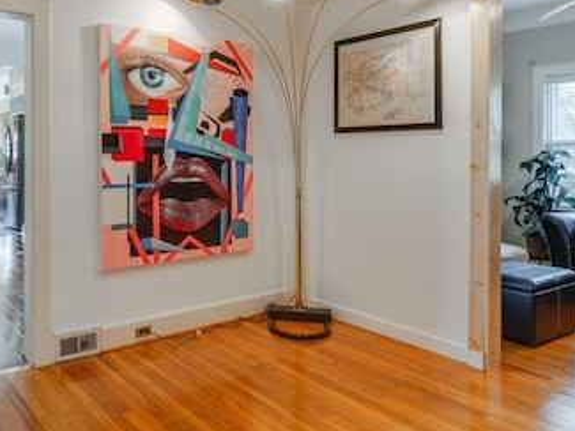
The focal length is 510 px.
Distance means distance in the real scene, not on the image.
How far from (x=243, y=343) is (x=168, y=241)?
0.80m

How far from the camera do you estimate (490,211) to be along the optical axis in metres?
3.17

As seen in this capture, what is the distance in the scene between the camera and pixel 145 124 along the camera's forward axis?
309cm

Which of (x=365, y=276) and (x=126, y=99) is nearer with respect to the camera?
(x=126, y=99)

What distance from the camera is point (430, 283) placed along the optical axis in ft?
11.4

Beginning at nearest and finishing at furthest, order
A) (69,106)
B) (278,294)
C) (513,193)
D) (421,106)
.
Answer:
(69,106)
(421,106)
(278,294)
(513,193)

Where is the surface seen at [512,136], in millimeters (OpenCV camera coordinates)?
(2328, -881, 6055)

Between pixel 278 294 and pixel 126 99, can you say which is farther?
pixel 278 294

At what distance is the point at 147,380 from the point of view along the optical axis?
274cm

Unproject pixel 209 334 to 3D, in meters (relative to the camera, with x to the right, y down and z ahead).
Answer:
(-0.54, 0.79, 3.47)

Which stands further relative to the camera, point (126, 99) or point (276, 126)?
point (276, 126)

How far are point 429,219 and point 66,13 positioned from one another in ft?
8.33

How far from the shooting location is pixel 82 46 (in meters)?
2.80

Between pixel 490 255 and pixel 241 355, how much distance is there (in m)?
1.53

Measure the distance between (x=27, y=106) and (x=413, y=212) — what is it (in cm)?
247

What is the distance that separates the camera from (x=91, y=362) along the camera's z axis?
9.51ft

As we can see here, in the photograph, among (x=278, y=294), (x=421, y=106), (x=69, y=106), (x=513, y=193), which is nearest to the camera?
(x=69, y=106)

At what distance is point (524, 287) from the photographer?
12.0ft

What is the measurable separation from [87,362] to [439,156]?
2.44 meters

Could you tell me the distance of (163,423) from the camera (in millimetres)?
2344

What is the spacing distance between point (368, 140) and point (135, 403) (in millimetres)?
2259

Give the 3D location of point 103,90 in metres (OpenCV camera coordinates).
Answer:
(-1.11, -0.75, 2.88)

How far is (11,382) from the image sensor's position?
8.43 feet
